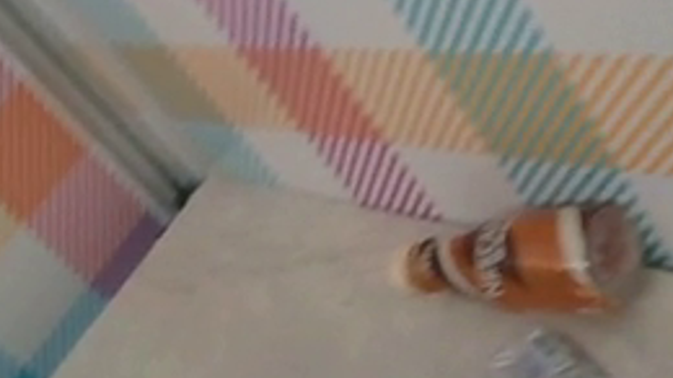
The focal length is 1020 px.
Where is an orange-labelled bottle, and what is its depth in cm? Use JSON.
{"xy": [531, 257], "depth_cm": 55.5}
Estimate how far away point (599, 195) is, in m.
0.568
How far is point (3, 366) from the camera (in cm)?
85.6
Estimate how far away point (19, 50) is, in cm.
85.2
